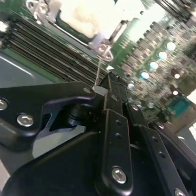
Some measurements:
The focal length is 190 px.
The surface at (64, 72) further away than the cpu cover at (51, 10)? Return a boolean.
Answer: true
How do the surface at (118, 73) and the surface at (10, 155) compare, which is closer to the camera?
Answer: The surface at (10, 155), it seems.
does the surface at (135, 118) sit closer to the lens than the surface at (182, 40) does
Return a boolean.
Answer: true
How far into the scene is the surface at (128, 87), counting from the camera in cm?
Answer: 21.6 centimetres or so.
Measure how far the surface at (182, 40) and the surface at (10, 155) are from each other. [cm]
Answer: Estimated: 19.4 centimetres.
